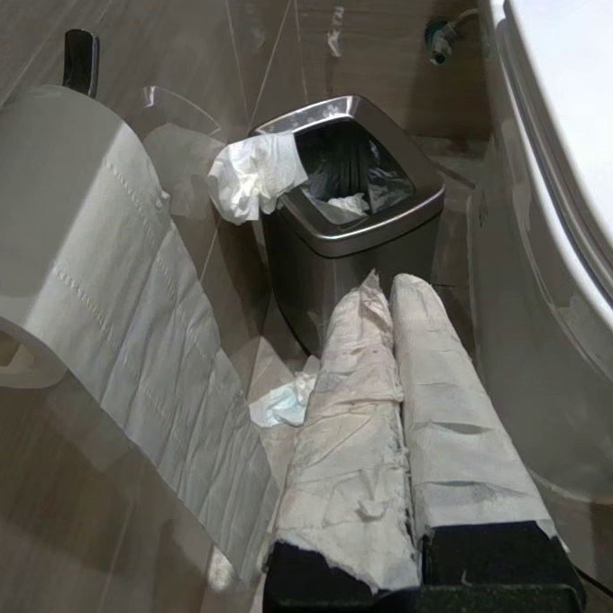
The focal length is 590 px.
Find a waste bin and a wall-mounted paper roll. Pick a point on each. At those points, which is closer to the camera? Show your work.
Waste bin: pixel (332, 244), depth ≈ 65.5 cm
Wall-mounted paper roll: pixel (47, 251), depth ≈ 20.7 cm
Depths: 20.7 < 65.5
Closer: wall-mounted paper roll
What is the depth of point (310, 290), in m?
0.76
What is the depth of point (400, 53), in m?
1.05
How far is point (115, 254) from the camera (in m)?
0.24
